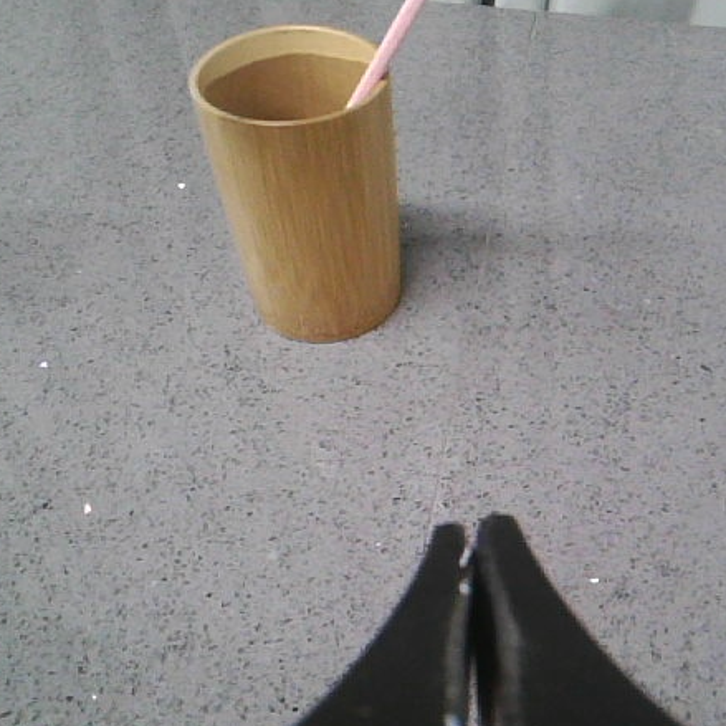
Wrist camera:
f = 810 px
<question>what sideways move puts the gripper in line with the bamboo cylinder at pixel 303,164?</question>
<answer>Probably 2.9 in to the left.</answer>
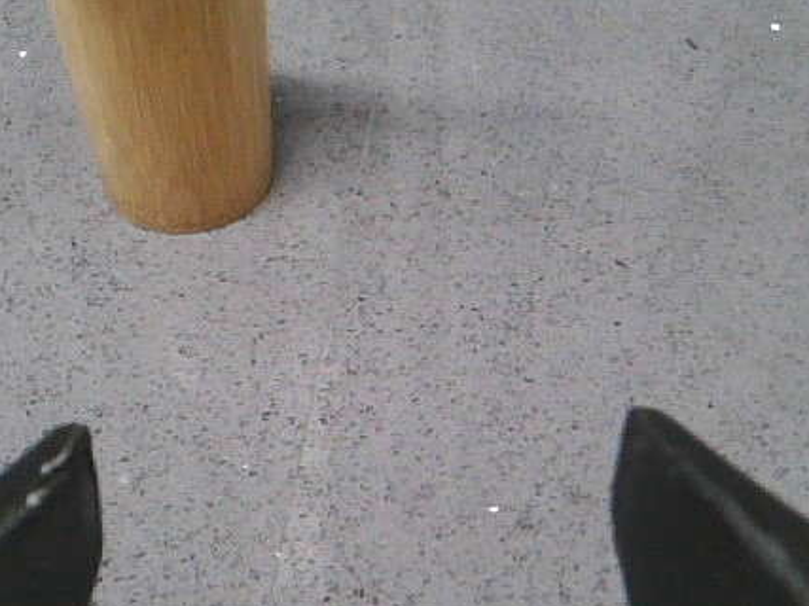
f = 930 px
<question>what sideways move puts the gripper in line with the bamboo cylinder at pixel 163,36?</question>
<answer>Probably 2.9 in to the left.</answer>
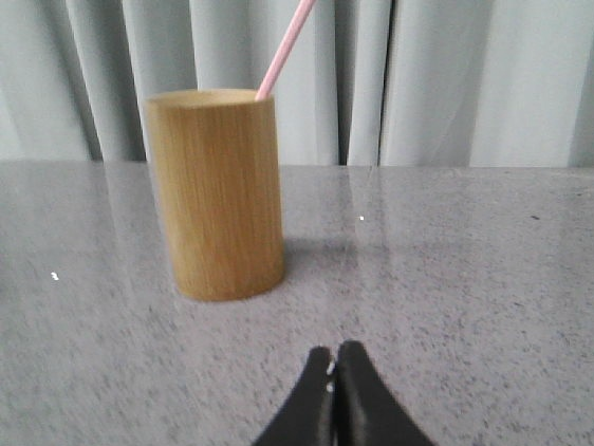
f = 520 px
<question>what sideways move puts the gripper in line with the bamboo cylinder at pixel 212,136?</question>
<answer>Probably 3.0 in to the left.</answer>
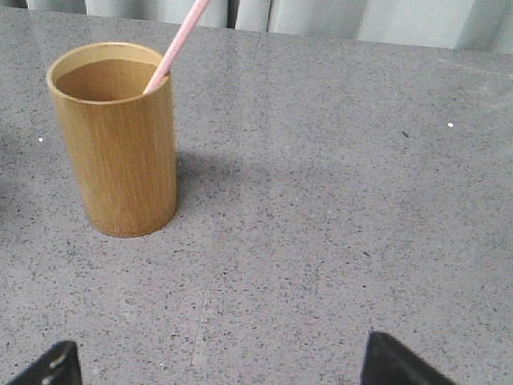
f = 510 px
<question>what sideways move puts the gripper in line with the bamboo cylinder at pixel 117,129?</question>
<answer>Probably 2.9 in to the left.</answer>
